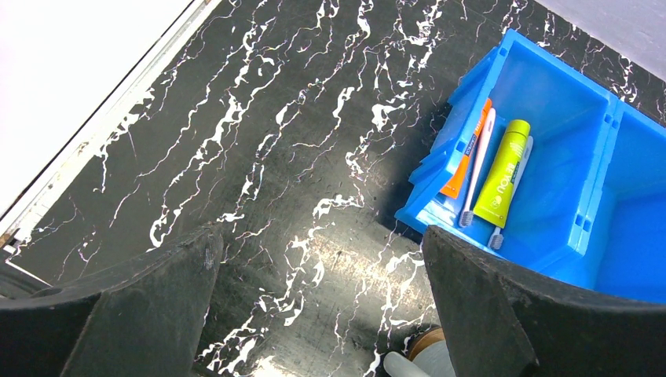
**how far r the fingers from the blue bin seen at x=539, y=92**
approx. 40.6 cm

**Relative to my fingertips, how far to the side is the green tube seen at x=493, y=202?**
21.4 cm right

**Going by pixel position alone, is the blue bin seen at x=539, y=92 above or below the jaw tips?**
above

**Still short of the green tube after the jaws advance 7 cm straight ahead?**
yes

